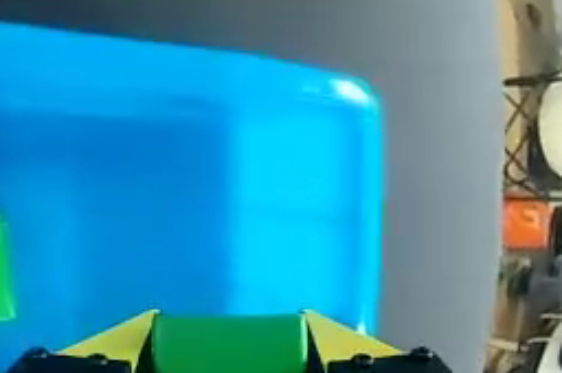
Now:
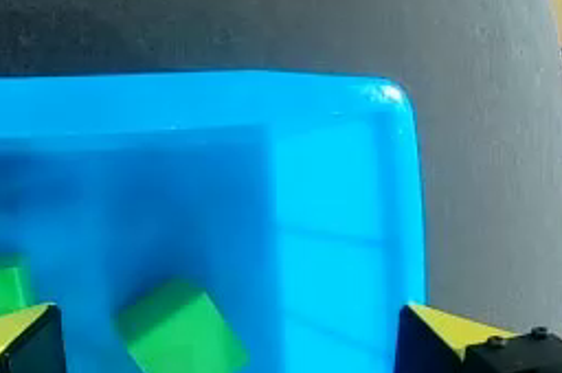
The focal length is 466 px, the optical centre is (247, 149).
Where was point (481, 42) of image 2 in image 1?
[431, 60]
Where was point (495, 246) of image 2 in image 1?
[427, 248]
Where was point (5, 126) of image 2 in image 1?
[37, 66]
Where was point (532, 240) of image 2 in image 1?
[461, 247]
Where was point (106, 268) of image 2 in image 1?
[76, 229]
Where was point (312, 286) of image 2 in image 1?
[270, 260]
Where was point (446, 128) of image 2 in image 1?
[392, 134]
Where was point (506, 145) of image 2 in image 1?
[444, 157]
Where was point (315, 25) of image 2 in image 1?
[286, 24]
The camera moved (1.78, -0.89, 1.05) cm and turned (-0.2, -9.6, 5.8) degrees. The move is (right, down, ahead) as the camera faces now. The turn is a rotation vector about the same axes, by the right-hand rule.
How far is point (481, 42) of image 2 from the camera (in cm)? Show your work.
Match in image 1: (431, 60)
Lens distortion: too large to triangulate
Depth ~ 24.0 cm
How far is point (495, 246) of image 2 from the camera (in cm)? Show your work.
Match in image 1: (427, 248)
Lens distortion: too large to triangulate
Depth ~ 23.1 cm
